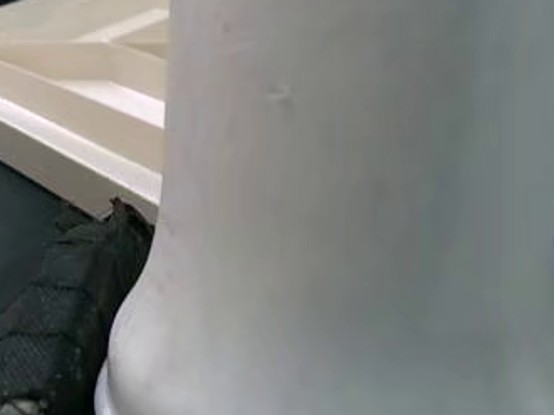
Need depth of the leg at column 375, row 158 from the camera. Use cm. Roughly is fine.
6 cm

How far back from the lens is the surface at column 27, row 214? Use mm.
396 mm

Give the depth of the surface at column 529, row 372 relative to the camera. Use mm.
63 mm

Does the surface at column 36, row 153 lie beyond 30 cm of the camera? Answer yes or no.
Yes

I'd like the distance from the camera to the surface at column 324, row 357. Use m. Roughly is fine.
0.06 m

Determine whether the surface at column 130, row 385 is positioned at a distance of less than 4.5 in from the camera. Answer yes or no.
Yes

